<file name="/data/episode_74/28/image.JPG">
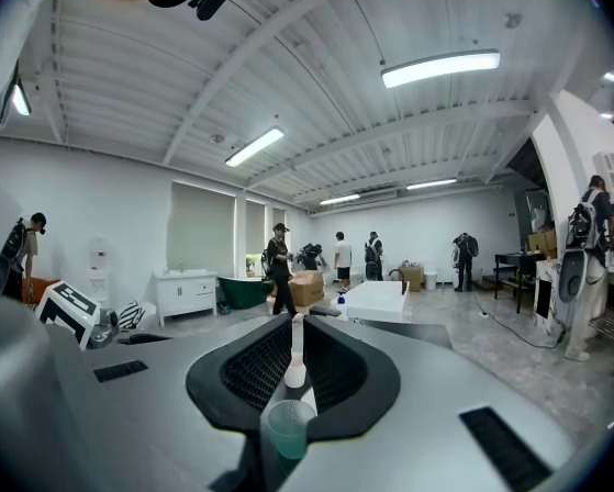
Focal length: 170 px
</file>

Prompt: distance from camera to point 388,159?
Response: 294 centimetres

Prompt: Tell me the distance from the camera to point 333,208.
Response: 494 centimetres

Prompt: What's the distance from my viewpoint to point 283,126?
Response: 201 centimetres

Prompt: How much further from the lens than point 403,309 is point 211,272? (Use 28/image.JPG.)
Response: 132 centimetres

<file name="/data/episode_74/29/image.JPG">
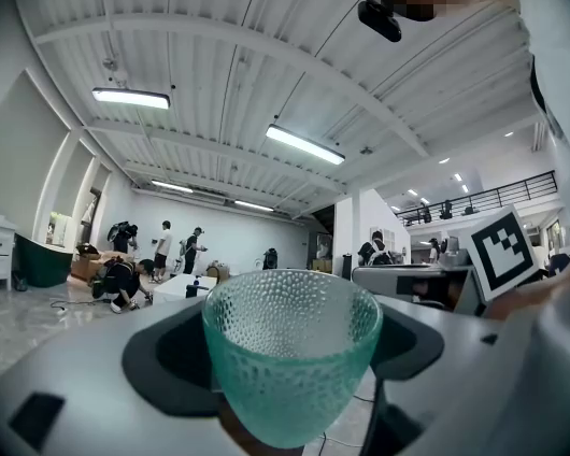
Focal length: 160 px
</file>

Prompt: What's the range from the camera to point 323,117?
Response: 182 centimetres

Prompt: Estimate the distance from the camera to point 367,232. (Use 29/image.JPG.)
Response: 311 centimetres

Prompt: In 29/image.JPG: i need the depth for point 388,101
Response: 137 centimetres

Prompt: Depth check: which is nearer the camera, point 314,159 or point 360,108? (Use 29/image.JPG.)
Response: Point 360,108

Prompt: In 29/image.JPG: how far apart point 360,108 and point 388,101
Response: 35 centimetres

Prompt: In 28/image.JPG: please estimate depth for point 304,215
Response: 517 centimetres

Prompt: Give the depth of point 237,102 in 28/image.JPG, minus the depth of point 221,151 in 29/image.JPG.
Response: -105 centimetres

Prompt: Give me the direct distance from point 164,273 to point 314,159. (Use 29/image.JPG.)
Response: 460 centimetres

